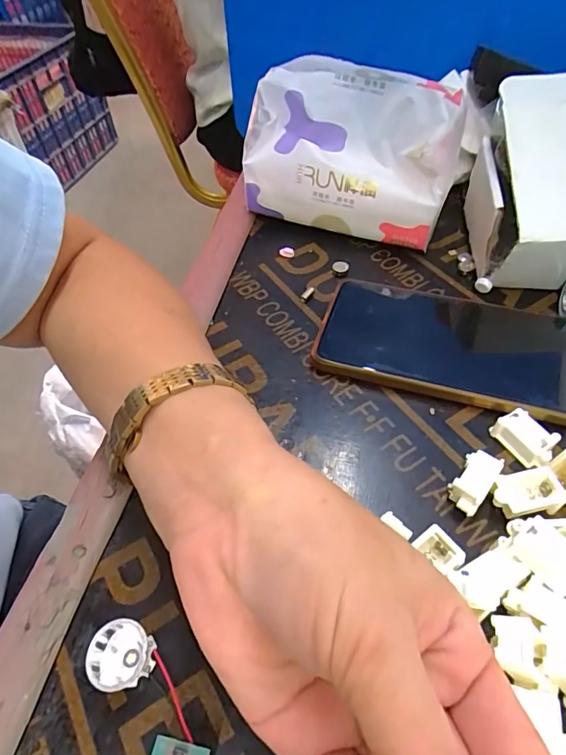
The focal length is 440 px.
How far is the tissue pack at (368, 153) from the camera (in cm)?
31.9
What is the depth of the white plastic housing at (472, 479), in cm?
20.8
